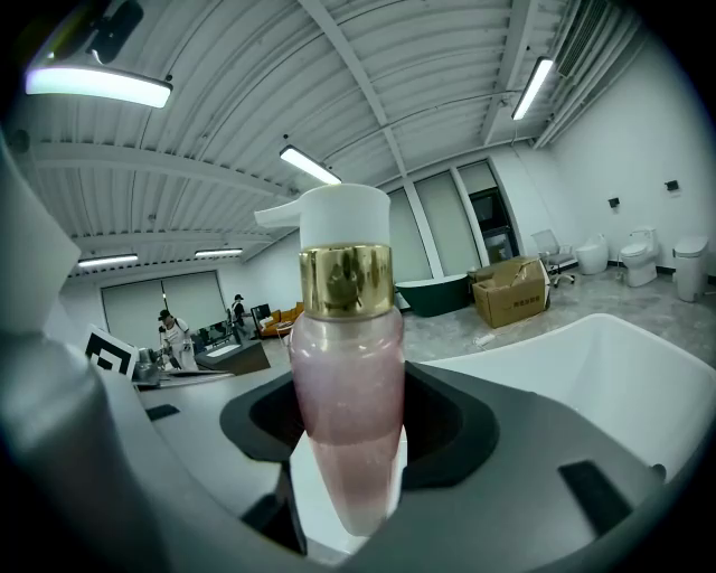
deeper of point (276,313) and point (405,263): Point (276,313)
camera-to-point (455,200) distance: 288 cm
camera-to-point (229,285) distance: 445 cm
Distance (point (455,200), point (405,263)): 163 cm
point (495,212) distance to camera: 265 cm
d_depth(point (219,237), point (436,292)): 52 cm
